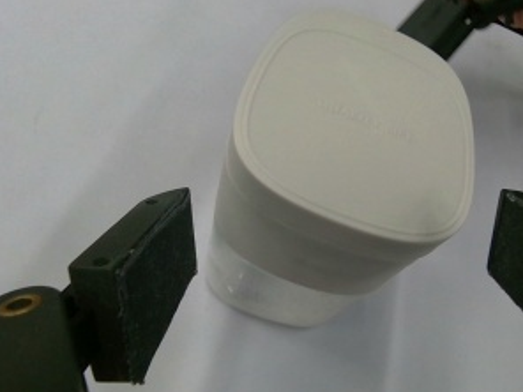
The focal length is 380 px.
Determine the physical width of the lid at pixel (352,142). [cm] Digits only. 8
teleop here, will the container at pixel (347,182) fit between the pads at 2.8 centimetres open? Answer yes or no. no
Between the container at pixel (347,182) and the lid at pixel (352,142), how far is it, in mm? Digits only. 14
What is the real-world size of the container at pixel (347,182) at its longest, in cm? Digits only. 13
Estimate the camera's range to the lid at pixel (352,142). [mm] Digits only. 112
